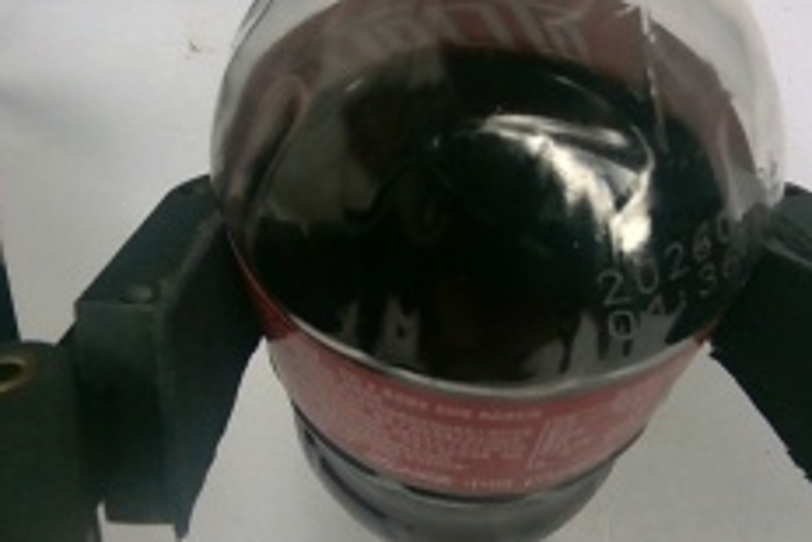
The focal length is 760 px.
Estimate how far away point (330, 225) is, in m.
0.07
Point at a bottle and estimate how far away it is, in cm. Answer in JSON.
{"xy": [498, 183], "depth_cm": 6.8}
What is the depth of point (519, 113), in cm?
6.7
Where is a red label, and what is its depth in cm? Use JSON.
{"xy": [460, 445], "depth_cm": 8.0}
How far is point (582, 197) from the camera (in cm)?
6.9
